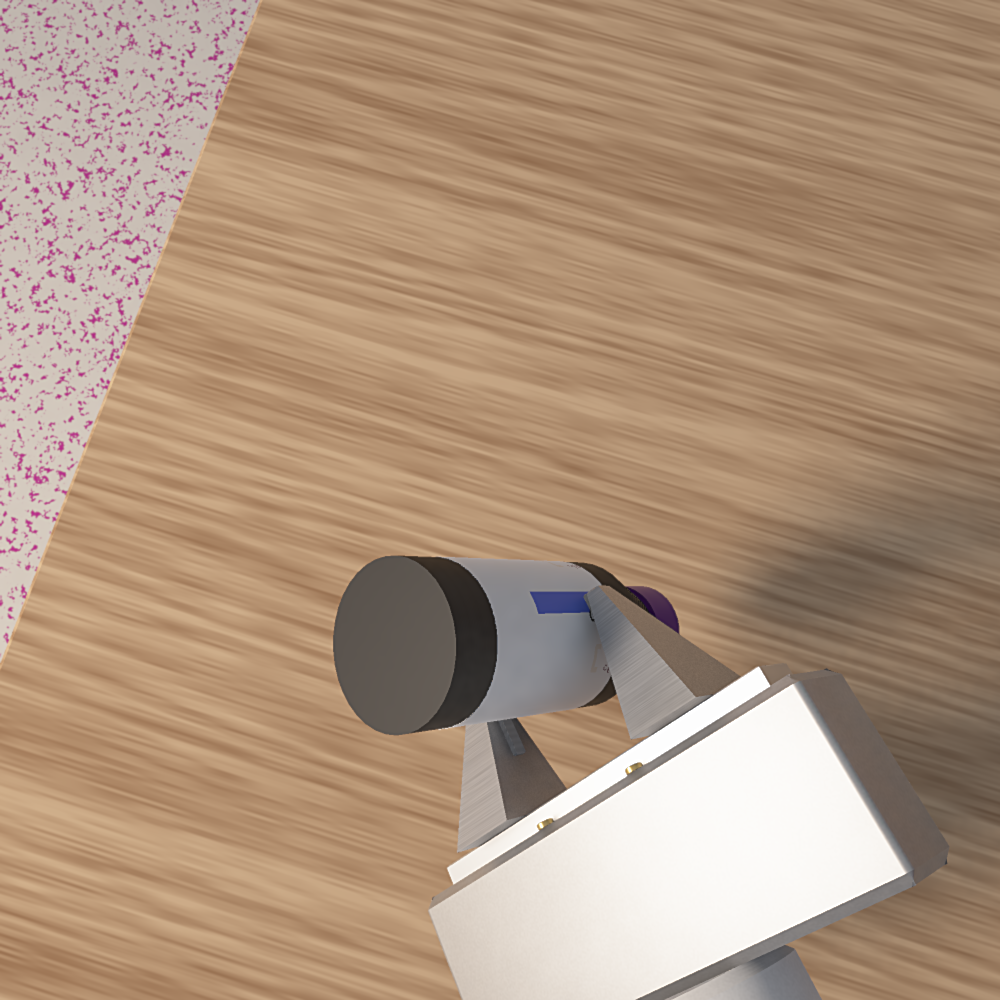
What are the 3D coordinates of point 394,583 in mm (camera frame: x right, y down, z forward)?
(-26, 21, 247)

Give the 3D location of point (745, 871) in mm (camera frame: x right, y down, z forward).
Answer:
(57, 86, 228)

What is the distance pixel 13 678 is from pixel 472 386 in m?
0.204

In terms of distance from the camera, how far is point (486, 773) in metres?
0.283

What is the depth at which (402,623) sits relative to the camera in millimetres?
244

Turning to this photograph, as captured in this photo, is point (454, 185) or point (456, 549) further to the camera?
point (454, 185)

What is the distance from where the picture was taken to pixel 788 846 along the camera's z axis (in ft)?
0.726

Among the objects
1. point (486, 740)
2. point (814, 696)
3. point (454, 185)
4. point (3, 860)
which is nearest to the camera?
point (814, 696)

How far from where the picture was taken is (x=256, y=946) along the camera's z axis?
0.350 metres

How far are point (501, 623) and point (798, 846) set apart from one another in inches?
3.34

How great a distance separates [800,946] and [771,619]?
116 millimetres

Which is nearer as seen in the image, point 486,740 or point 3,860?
point 486,740

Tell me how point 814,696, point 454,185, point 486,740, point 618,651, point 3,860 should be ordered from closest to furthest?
1. point 814,696
2. point 618,651
3. point 486,740
4. point 3,860
5. point 454,185

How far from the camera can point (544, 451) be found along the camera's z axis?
1.259ft

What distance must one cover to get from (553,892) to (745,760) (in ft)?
0.228

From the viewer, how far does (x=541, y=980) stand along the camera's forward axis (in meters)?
0.263

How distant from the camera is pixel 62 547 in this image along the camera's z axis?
1.229ft

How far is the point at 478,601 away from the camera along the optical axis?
0.796ft

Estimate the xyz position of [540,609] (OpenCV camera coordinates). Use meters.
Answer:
(0.011, 0.029, 0.259)

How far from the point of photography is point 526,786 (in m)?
0.285

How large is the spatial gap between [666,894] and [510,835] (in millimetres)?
55

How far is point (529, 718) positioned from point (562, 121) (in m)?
0.242
